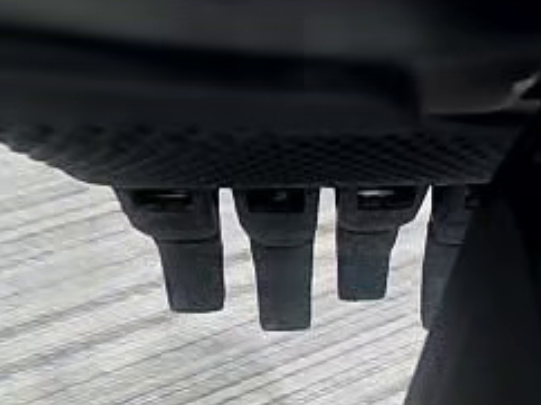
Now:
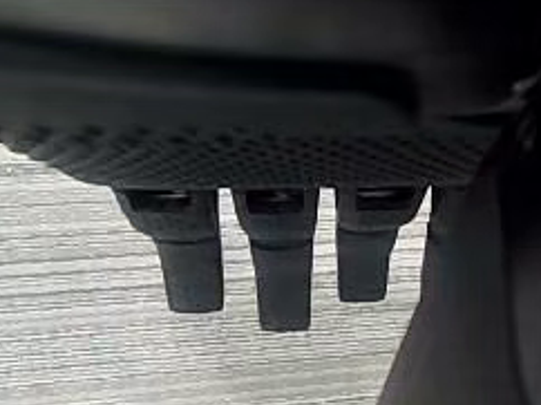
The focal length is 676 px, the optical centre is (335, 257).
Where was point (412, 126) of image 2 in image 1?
on the gripper
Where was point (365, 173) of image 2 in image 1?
on the gripper
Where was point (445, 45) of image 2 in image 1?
on the gripper
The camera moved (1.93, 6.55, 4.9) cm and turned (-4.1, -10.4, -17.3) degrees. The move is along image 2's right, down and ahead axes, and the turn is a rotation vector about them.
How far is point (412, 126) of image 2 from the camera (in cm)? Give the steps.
In image 1: it moves with the camera, so can't triangulate
Estimated depth ≈ 7.1 cm
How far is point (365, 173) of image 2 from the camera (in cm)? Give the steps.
In image 1: it moves with the camera, so can't triangulate
Estimated depth ≈ 8.4 cm
